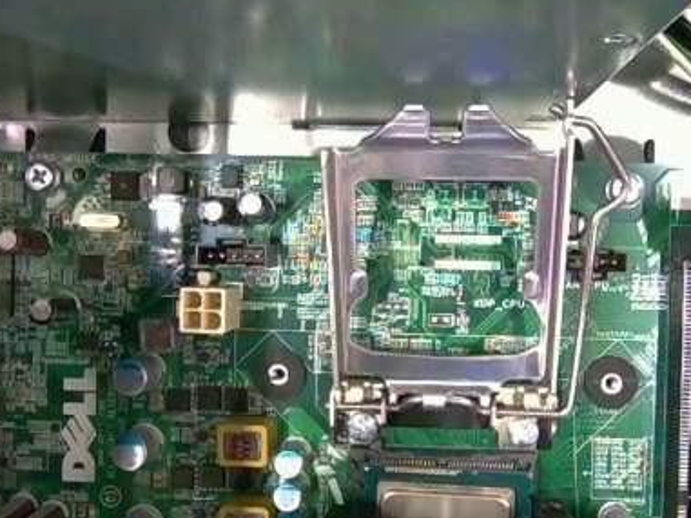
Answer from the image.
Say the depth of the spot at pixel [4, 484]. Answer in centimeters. 17.4 cm
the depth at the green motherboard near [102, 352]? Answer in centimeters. 17.1 cm
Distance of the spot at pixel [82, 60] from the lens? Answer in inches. 4.6 in
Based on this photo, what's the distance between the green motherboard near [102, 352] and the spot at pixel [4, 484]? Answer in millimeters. 39 mm
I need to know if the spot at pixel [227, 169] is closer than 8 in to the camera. Yes
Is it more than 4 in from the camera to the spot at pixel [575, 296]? Yes
